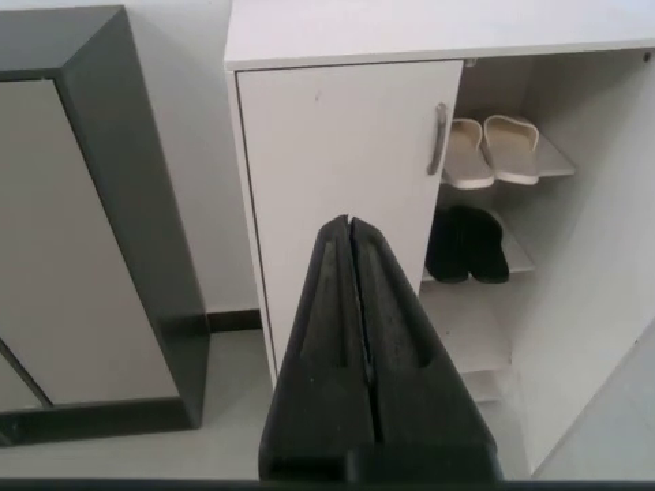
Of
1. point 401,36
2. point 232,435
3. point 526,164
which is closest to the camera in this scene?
point 401,36

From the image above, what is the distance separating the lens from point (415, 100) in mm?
551

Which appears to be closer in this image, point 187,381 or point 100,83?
point 100,83

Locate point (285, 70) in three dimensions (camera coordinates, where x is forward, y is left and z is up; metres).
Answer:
(0.506, 0.047, 0.198)

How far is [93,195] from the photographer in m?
0.581

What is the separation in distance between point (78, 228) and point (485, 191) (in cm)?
78.9

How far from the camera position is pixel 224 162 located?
34.72 inches

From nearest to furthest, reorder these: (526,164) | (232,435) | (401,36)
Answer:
(401,36), (526,164), (232,435)

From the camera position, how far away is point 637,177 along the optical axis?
0.628m

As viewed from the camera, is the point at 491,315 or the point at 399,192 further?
the point at 491,315

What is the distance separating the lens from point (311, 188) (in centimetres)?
61.1

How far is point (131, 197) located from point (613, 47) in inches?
26.60

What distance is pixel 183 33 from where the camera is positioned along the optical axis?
72.9 centimetres

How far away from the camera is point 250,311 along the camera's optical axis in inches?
45.41

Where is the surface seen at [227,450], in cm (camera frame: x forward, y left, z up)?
(95.0, 21.7, -44.3)

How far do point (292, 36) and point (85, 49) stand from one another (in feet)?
0.839

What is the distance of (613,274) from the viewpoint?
0.687 meters

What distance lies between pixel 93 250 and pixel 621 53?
0.802 m

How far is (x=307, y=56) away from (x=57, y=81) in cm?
27.9

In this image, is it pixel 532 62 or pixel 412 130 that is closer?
pixel 412 130

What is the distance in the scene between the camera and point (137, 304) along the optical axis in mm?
713

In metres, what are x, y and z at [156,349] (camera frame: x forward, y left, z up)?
(0.790, 0.307, -0.187)

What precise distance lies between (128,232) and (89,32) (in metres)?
0.274
